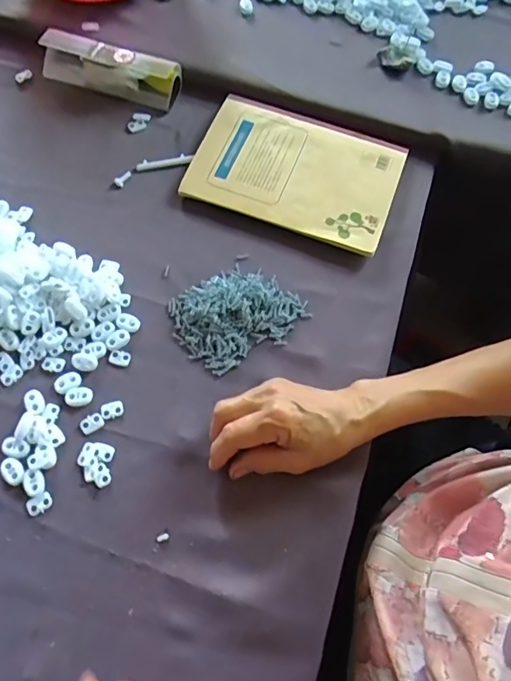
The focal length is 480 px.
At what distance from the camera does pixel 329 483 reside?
1.286 ft

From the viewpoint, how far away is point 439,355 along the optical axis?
0.882 metres

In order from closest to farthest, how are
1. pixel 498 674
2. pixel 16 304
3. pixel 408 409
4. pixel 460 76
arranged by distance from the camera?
pixel 498 674, pixel 408 409, pixel 16 304, pixel 460 76

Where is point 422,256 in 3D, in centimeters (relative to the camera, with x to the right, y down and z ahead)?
(25.4, -12.7, 72.8)

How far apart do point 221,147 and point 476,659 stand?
48.8 cm

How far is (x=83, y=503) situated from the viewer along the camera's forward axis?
38.5cm

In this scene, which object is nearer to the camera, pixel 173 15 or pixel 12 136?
pixel 12 136

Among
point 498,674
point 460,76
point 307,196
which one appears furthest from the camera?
point 460,76

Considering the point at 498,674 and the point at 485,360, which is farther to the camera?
the point at 485,360

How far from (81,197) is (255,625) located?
42.8 cm

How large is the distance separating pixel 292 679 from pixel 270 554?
82 mm

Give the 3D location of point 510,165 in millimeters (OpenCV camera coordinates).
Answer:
(280, -192, 527)

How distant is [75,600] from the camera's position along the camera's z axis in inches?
14.09

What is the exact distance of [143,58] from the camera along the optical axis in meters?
0.535

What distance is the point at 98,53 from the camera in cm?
53.9

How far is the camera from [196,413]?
1.365 feet

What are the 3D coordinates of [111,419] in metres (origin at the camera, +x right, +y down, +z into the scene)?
(-0.123, 0.068, 0.412)

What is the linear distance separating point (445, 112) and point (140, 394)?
455 mm

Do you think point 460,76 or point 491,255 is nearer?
point 460,76

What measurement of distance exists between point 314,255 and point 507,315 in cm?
45.4

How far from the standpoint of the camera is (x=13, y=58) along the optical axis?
0.577 m

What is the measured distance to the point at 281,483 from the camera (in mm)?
393

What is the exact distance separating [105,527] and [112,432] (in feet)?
0.249
